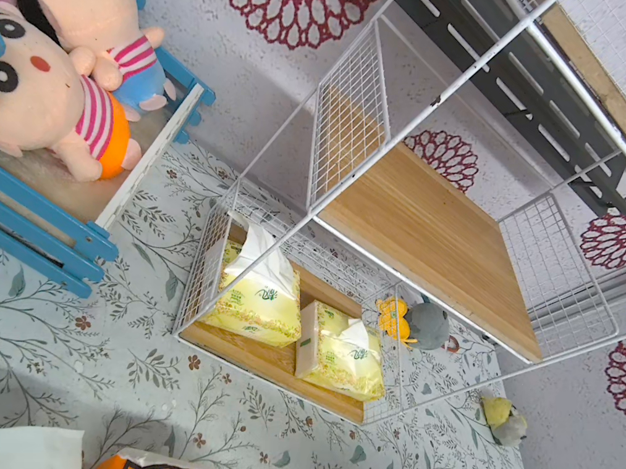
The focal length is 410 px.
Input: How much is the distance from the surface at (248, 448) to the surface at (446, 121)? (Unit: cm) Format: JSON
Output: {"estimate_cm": 52.4}
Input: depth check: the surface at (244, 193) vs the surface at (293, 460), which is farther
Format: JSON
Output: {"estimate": "surface at (244, 193)"}
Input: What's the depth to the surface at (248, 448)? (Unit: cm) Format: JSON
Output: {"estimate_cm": 44.0}
